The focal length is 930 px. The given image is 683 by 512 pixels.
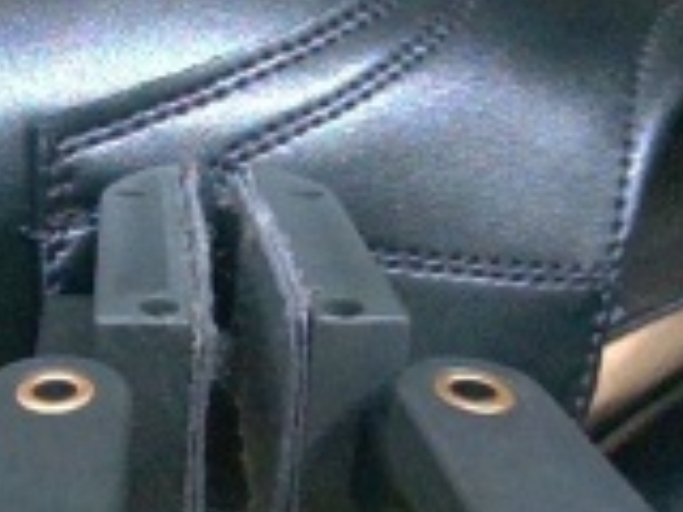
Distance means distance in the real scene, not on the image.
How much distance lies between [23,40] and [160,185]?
0.02 metres

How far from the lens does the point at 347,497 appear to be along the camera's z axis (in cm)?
8.5

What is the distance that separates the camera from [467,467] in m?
0.07

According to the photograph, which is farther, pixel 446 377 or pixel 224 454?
pixel 224 454

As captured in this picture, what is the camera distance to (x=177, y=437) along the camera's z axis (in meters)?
0.08

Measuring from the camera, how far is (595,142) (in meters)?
0.12

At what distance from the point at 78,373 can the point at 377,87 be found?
5.5cm

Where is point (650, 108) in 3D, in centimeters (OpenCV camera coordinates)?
(3.9, -2.0, 13.3)

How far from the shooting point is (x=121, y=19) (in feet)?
0.33

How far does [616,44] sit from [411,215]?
0.05 metres

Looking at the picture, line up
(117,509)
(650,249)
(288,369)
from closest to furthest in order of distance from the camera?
(117,509), (288,369), (650,249)

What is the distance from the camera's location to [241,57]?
0.341ft

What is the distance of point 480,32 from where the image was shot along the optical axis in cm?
12.0

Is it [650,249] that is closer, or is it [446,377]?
[446,377]

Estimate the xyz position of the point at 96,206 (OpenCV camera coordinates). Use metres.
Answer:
(-0.026, -0.005, 0.096)

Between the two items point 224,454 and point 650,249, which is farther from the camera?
point 650,249

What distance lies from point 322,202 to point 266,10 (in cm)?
2.7

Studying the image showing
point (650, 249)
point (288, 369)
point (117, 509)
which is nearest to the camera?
point (117, 509)

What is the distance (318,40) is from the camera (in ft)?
0.36

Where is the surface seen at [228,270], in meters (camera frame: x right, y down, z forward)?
(-0.012, 0.002, 0.097)

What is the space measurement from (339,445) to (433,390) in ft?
0.04

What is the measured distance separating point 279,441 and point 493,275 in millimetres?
40

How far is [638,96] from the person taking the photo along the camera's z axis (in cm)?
13.2
